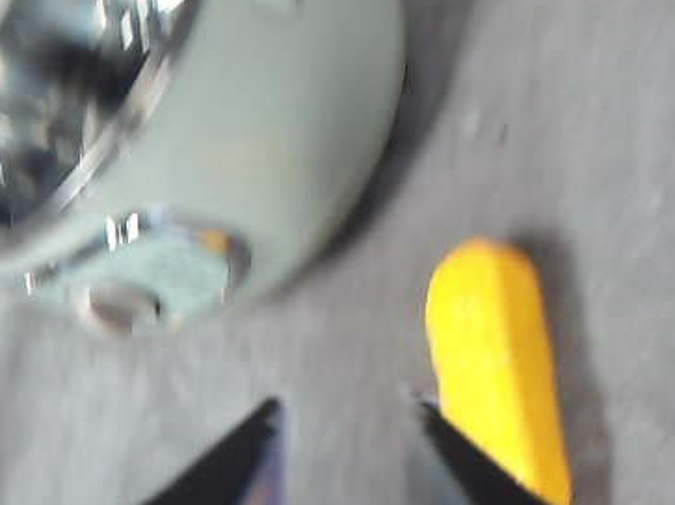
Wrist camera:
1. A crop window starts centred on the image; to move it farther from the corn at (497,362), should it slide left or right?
left
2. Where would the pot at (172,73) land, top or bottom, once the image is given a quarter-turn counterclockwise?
bottom
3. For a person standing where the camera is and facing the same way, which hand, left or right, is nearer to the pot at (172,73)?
left
